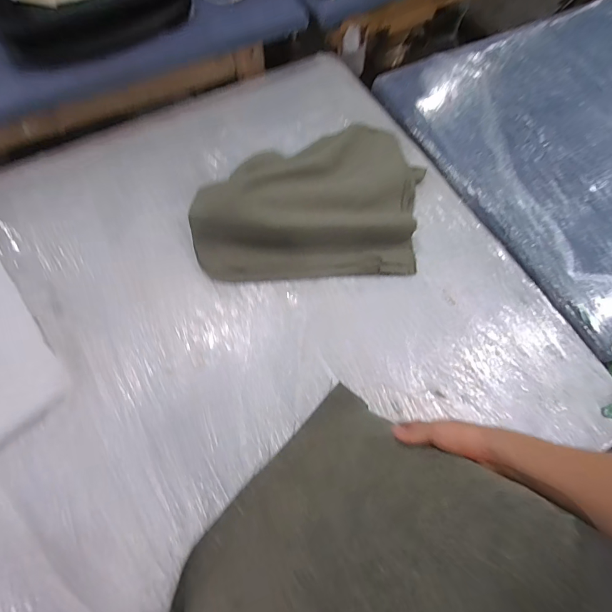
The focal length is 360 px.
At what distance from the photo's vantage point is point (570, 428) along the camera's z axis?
665 millimetres

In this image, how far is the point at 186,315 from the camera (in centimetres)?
75.5

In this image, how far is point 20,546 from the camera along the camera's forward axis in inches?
23.49

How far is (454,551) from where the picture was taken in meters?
0.37

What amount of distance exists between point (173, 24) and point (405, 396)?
103.6 centimetres

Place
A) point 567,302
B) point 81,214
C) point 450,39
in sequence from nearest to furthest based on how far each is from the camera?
point 567,302 → point 81,214 → point 450,39

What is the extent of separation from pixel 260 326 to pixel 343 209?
12.12 inches

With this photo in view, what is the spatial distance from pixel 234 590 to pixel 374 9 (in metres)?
1.40

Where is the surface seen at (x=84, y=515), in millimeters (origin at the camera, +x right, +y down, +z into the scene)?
(-376, 355, 617)

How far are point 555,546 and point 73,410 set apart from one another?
0.74 meters

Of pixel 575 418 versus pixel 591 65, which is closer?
pixel 575 418

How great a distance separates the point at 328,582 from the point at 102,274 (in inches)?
28.13

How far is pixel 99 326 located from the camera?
73.4cm

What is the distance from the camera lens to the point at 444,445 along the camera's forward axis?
47.8 cm

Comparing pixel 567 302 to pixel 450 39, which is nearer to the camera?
pixel 567 302

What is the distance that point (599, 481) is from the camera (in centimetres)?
34.6

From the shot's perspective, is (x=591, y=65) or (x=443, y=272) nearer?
(x=443, y=272)

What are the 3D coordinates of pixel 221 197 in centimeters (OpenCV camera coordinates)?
(-17.2, -22.0, 73.6)

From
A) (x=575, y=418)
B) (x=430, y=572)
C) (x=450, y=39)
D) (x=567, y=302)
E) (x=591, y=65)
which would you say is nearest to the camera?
(x=430, y=572)

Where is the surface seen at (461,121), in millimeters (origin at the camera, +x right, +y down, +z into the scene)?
(405, -482, 947)

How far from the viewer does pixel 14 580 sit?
580 millimetres

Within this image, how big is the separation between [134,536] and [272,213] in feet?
2.09

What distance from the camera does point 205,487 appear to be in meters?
0.64
